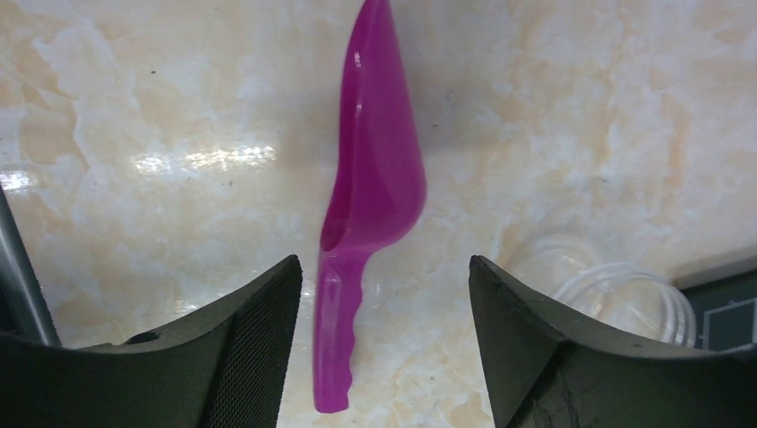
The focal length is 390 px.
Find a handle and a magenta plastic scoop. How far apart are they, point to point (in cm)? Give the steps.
Handle: at (340, 269), depth ~ 18.7 cm
Magenta plastic scoop: at (379, 187), depth ~ 16.6 cm
Gap across the image ~ 4.3 cm
Depth gap = 18.7 - 16.6 = 2.1 cm
Distance = sqrt(gap across the image**2 + depth gap**2) = sqrt(4.3**2 + 2.1**2) = 4.8 cm
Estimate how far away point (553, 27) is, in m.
0.205
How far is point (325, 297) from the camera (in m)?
0.198
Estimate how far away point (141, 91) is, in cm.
18.8
